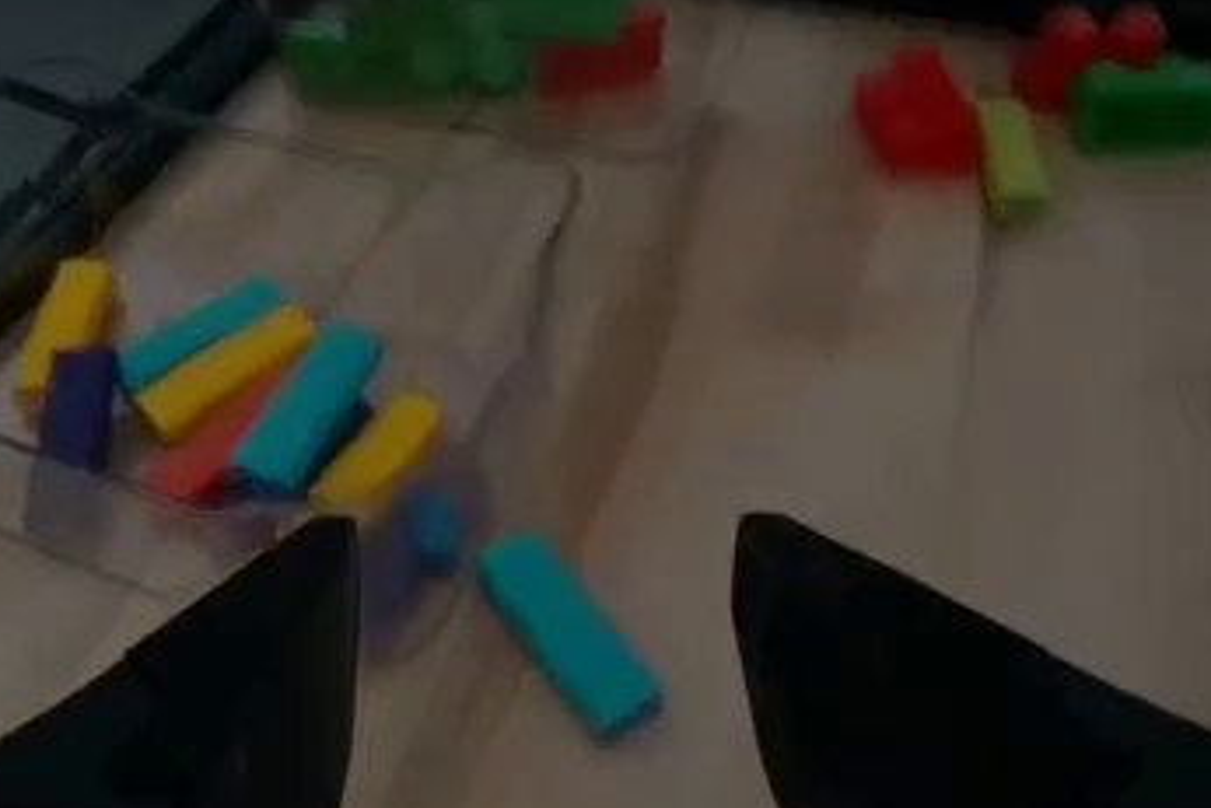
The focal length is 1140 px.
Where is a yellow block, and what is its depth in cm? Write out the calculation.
Pixel: (250, 351)
Edge pixels: (148, 424), (301, 314)
Size in the image = √((301 − 148)² + (424 − 314)²) = 188 px
Real size ≈ 7.6 cm
Depth = focal length × real size / size in the image = 1140 × 7.6 / 188 = 46.1 cm
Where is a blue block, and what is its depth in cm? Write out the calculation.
Pixel: (607, 683)
Edge pixels: (497, 544), (638, 723)
Size in the image = √((638 − 497)² + (723 − 544)²) = 228 px
Real size ≈ 7.6 cm
Depth = focal length × real size / size in the image = 1140 × 7.6 / 228 = 38.0 cm
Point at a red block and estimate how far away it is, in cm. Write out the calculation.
Pixel: (911, 106)
Edge pixels: (887, 68), (950, 173)
Size in the image = √((950 − 887)² + (173 − 68)²) = 122 px
Real size ≈ 6.0 cm
Depth = focal length × real size / size in the image = 1140 × 6.0 / 122 = 56.1 cm
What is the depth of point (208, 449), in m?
0.419
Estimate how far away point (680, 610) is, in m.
0.381
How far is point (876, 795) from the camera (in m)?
0.078
